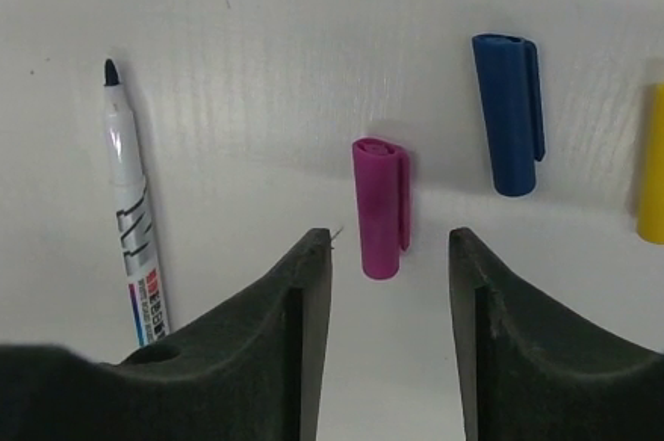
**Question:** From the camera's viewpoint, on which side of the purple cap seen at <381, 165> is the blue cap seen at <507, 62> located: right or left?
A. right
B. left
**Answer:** A

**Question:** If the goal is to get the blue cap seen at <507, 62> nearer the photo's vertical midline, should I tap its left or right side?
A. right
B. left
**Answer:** A

